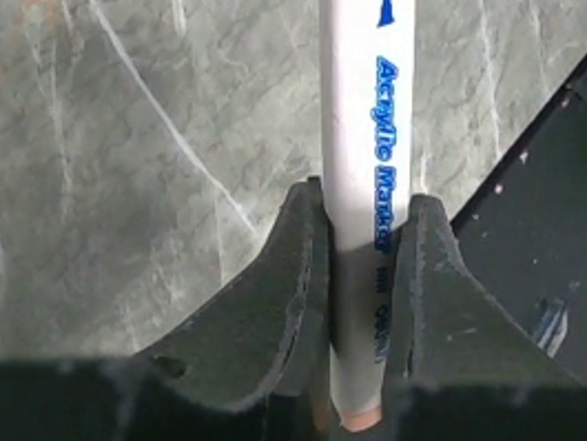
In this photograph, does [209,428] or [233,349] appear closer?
[209,428]

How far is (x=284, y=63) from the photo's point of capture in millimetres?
234

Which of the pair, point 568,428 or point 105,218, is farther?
point 105,218

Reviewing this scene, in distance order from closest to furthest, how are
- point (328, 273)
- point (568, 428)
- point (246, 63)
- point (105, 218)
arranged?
point (568, 428) → point (328, 273) → point (105, 218) → point (246, 63)

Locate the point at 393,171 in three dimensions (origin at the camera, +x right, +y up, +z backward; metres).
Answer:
(0.014, 0.007, -0.120)

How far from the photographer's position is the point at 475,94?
0.967 feet

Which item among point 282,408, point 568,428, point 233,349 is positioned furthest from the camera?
point 233,349

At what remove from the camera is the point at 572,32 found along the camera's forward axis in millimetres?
338

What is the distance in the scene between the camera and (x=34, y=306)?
191 mm

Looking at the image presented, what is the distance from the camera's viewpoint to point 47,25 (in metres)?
0.188

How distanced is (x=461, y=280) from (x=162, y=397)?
64 mm

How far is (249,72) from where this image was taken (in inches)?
8.88

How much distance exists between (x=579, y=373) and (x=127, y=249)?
211 mm

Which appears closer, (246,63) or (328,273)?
(328,273)

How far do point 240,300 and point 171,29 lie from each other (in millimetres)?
125

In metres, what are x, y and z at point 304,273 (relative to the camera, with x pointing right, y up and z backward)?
(0.002, -0.006, -0.105)

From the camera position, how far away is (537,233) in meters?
0.322

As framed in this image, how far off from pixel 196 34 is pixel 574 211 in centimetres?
19.1

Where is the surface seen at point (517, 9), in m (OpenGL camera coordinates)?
(0.083, 0.078, -0.310)

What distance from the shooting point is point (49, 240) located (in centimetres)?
19.3

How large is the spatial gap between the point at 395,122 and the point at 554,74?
237mm

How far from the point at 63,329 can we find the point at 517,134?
0.184 metres

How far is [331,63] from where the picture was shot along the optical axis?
0.360 ft
